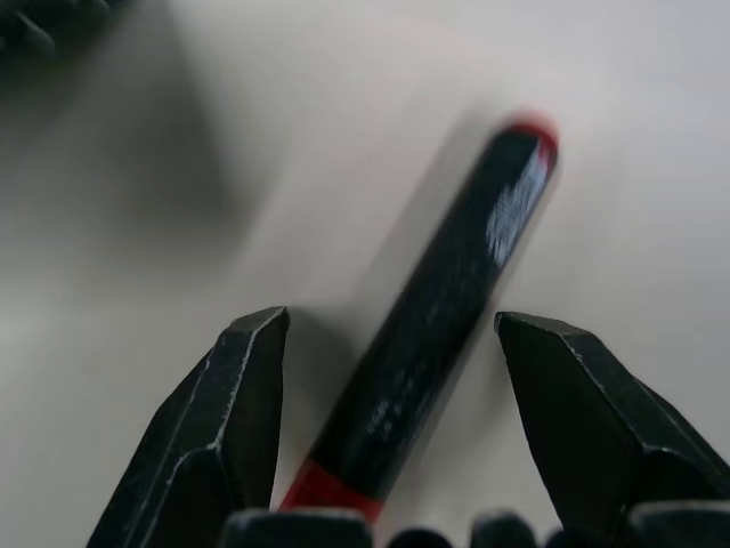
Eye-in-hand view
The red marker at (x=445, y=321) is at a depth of 10.1 cm.
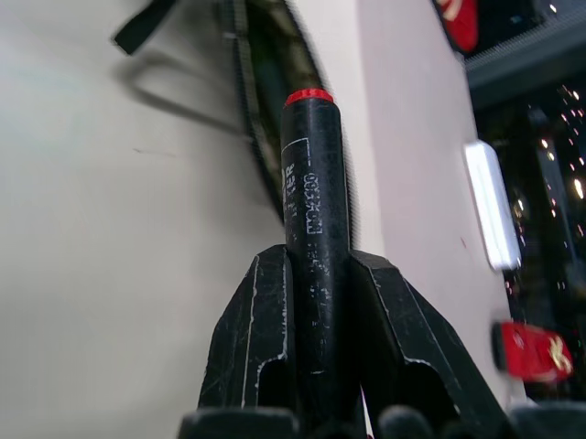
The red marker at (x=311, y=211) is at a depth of 9.2 cm.
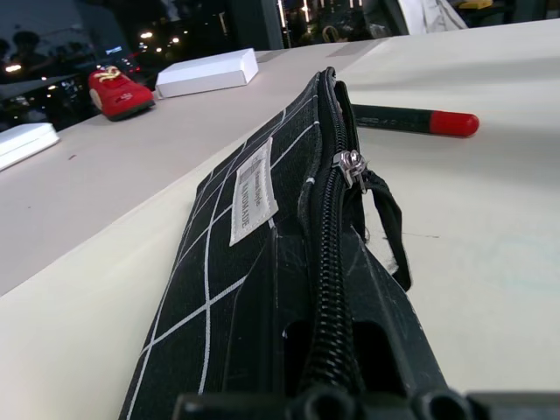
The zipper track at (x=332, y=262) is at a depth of 7.1 cm.
